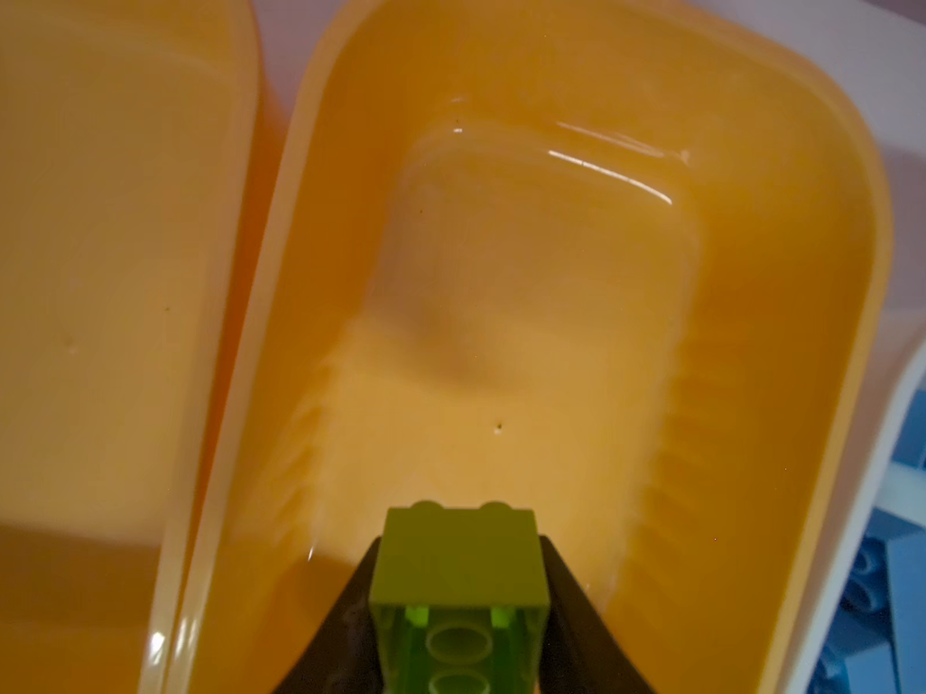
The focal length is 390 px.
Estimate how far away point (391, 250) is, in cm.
15.4
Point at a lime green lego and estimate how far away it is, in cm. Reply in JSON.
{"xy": [458, 558], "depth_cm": 7.2}
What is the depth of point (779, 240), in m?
0.13
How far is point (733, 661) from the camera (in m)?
0.12
